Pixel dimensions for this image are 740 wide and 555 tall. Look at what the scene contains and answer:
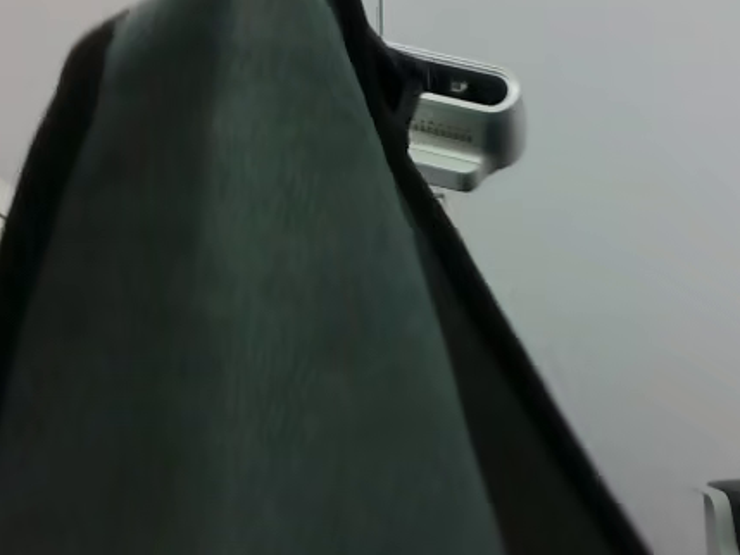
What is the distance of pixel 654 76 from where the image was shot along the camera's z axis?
894 mm

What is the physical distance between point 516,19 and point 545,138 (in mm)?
104

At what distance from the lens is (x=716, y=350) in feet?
2.864

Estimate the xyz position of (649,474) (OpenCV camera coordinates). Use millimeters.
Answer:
(234, 165, 857)

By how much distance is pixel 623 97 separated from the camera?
0.891 m

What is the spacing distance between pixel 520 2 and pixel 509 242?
8.08 inches

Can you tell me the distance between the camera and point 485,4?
89.0cm

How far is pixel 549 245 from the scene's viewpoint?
2.864 feet

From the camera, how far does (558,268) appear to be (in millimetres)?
872

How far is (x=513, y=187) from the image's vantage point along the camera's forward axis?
0.876 metres

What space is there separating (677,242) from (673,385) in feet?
0.402

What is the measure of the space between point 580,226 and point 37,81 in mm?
449

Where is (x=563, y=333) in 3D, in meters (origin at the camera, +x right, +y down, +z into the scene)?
(0.162, 0.047, 0.866)

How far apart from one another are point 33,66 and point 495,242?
1.276ft

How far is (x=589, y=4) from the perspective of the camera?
89.7 cm

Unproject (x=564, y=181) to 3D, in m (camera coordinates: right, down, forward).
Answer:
(0.165, -0.081, 0.880)

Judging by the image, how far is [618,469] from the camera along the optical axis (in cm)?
85.6

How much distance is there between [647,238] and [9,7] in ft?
1.782
